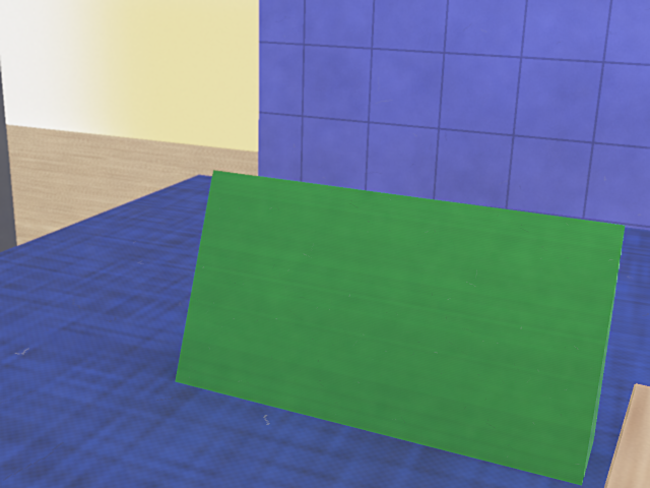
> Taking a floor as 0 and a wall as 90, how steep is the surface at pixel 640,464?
0 degrees
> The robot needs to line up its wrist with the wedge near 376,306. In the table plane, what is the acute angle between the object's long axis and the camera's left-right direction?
24 degrees
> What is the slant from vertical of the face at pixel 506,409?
21 degrees
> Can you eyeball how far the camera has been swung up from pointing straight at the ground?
72 degrees
